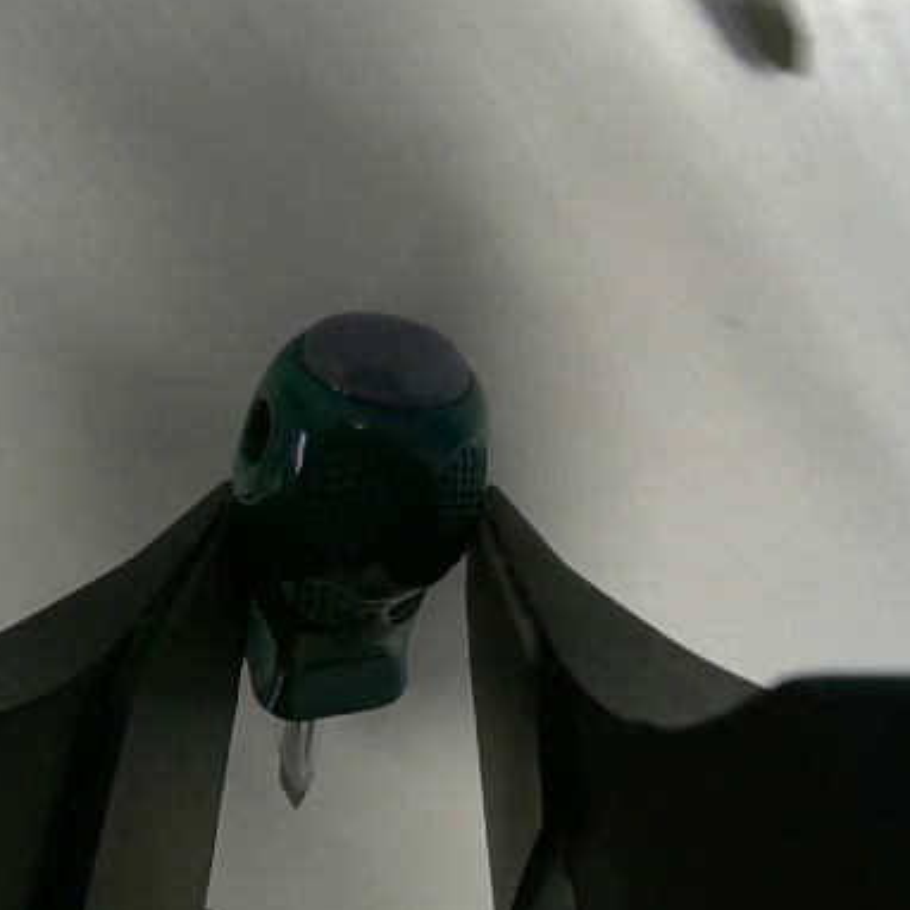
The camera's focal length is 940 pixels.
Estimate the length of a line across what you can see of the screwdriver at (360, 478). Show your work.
Physical size ≈ 5.9 cm
Endpoints: (360, 313), (360, 711)
Size in pixels = 711 − 313 = 398 px
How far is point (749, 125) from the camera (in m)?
0.12
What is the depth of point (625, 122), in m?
0.12
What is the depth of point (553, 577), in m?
0.10
